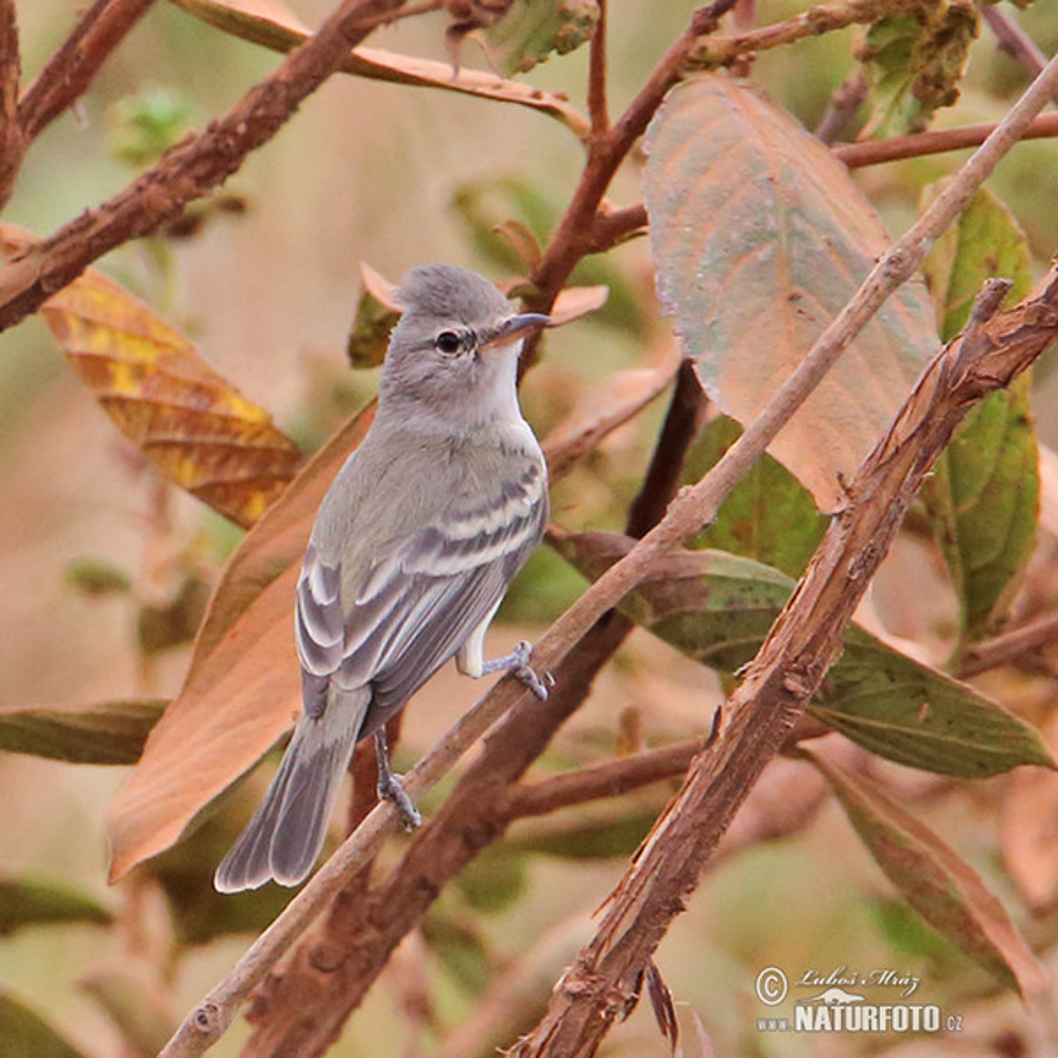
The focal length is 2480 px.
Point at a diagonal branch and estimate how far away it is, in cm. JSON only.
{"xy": [466, 810], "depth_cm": 36.6}
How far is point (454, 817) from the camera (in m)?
0.37
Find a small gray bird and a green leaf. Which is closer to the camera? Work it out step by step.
Small gray bird: at (404, 556), depth ≈ 39.3 cm
Green leaf: at (849, 692), depth ≈ 33.4 cm
Compare the depths: 33.4 < 39.3
Answer: green leaf
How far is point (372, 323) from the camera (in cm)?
38.4
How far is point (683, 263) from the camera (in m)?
0.32
